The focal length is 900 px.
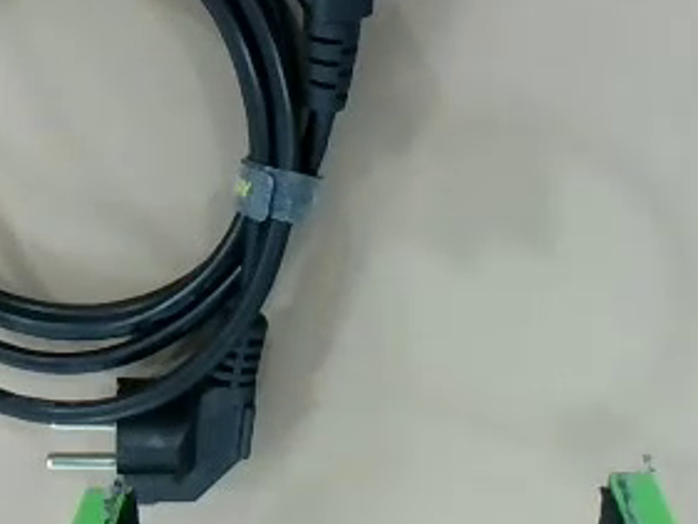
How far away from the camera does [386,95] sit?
0.768 ft

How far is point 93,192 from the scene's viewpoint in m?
0.250

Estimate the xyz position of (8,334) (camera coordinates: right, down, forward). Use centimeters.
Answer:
(-10.4, 2.1, 26.2)

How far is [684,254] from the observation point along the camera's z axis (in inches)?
9.08

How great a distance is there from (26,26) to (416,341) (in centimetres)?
14.4

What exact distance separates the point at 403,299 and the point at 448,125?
4.8 centimetres

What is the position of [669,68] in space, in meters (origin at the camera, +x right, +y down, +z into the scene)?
(0.083, -0.052, 0.222)

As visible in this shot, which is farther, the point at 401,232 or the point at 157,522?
the point at 157,522

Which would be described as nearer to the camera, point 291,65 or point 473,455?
point 291,65

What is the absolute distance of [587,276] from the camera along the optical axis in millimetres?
236

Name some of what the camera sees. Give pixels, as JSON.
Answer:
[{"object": "power cord", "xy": [53, 162]}, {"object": "tie band", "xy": [276, 192]}]

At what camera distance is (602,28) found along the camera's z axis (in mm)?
223

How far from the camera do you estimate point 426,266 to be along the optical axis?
24.1 cm

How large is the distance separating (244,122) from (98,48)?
0.048 metres

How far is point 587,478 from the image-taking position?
24.6cm

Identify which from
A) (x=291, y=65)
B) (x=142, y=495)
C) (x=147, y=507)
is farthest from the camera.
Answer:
(x=147, y=507)

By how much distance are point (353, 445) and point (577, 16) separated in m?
0.134

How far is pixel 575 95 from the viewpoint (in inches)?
8.95
